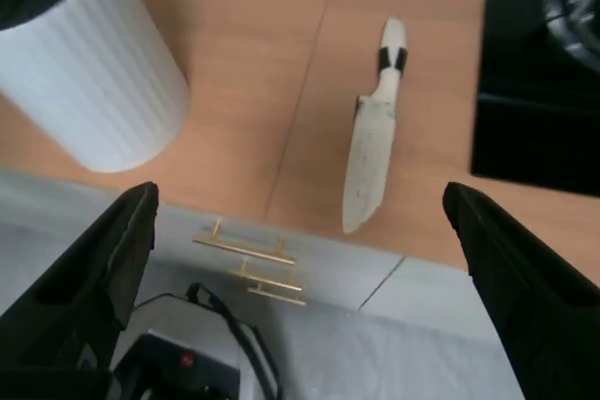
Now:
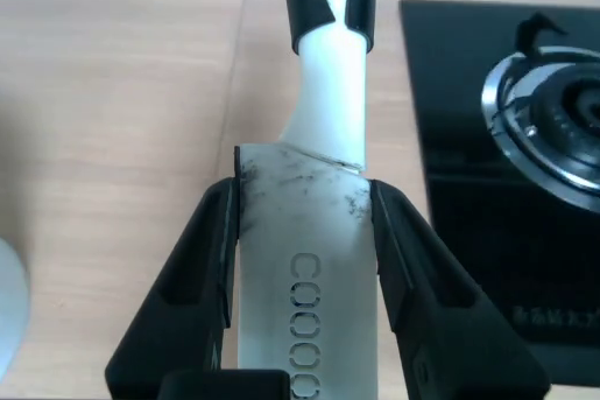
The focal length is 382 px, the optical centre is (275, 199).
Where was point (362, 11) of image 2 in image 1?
moved
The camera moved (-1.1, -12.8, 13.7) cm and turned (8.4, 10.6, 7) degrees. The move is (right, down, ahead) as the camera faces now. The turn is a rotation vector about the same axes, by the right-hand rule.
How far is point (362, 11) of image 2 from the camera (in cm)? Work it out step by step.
Match in image 1: it moved, so can't triangulate
Depth: about 14.1 cm
